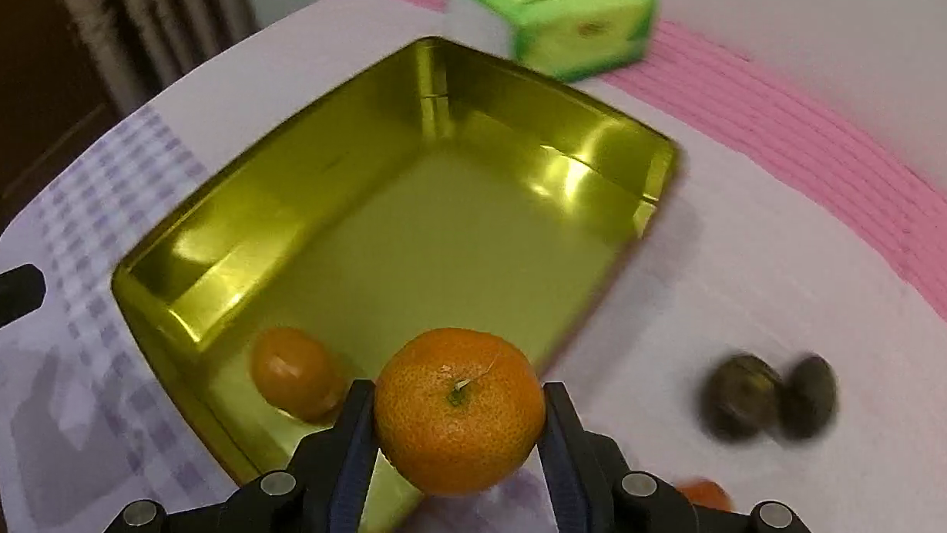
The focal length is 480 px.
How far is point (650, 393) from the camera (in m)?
0.19
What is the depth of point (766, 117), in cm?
29.6
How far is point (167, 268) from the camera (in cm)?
21.1
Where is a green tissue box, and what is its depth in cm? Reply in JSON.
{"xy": [555, 18], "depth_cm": 26.6}
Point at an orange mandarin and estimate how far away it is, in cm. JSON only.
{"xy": [458, 412], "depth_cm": 9.5}
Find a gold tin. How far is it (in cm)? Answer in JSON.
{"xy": [639, 192], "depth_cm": 24.6}
